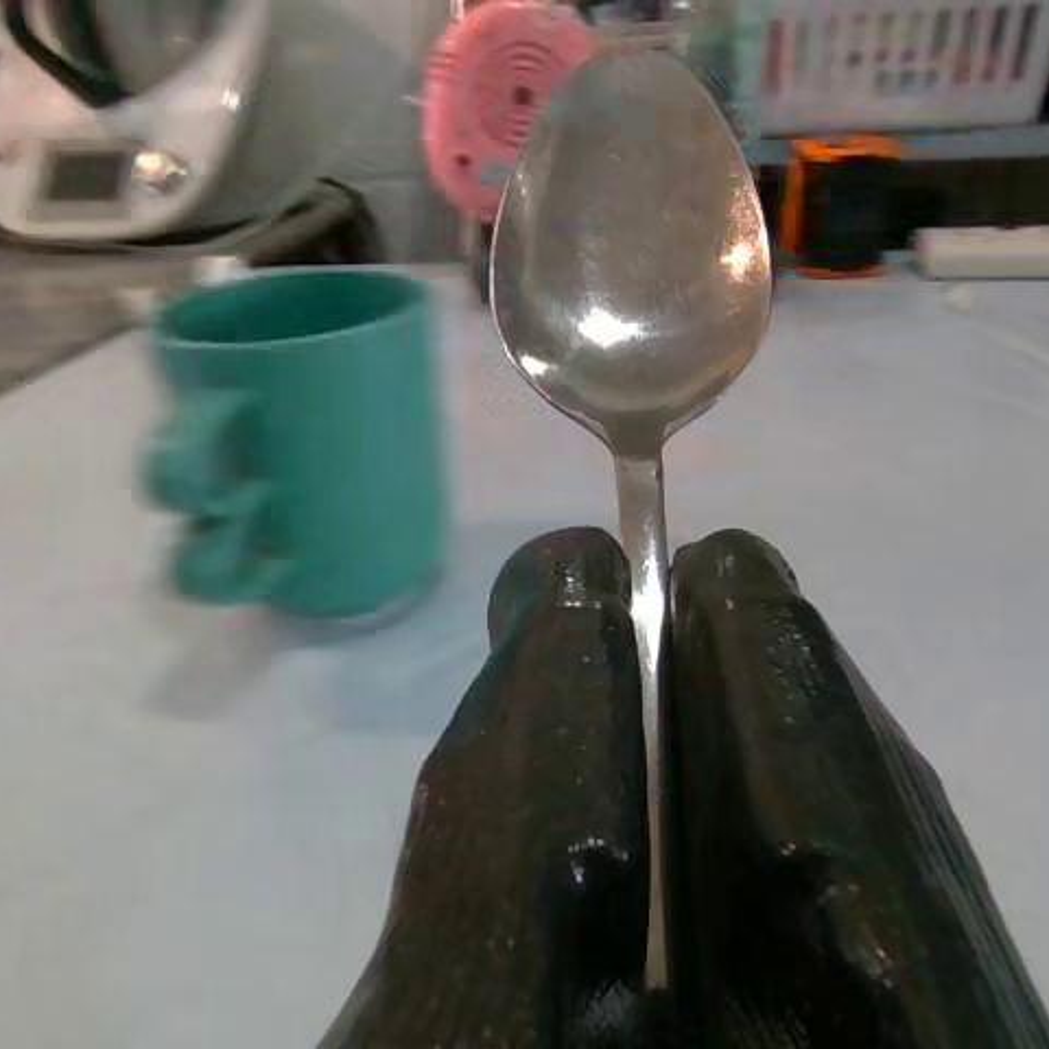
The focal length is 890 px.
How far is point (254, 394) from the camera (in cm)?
21.9
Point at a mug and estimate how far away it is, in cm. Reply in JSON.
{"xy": [298, 462], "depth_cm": 23.2}
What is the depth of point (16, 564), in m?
0.324
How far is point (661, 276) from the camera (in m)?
0.123
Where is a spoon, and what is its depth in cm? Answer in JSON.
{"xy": [632, 241], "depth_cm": 12.5}
